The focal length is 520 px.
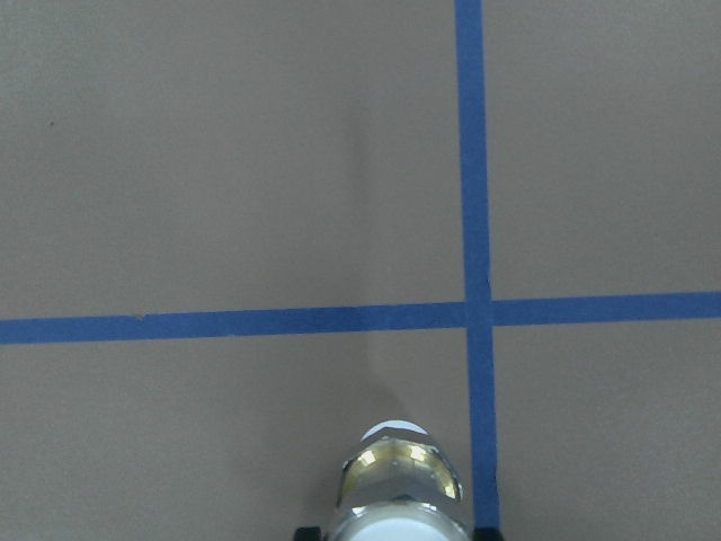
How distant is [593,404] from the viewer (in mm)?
201

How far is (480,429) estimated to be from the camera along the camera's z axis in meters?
0.203

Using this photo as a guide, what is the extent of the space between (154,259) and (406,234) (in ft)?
0.327

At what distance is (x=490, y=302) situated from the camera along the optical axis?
201 mm

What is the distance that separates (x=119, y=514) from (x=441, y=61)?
0.220 metres

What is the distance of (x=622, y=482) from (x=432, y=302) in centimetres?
10.1

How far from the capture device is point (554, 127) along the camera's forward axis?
0.648 ft

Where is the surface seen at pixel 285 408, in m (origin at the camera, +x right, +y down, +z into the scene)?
(-0.030, 0.054, 0.207)

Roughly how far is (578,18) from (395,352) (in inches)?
5.65

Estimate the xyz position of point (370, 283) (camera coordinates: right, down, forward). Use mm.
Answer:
(4, 4, 203)

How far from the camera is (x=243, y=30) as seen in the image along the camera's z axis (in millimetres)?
202

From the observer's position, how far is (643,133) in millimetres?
196

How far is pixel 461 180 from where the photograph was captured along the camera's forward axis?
0.200 meters

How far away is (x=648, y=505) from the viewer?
20.1 centimetres

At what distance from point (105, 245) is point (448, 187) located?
137 millimetres

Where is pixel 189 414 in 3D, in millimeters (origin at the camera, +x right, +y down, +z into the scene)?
(-68, 57, 209)

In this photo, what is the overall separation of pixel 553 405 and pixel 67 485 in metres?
0.198

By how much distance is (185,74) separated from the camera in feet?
0.669
